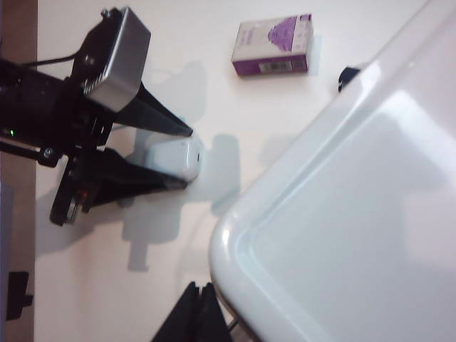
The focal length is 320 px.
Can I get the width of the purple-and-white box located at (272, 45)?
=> 7.6 centimeters
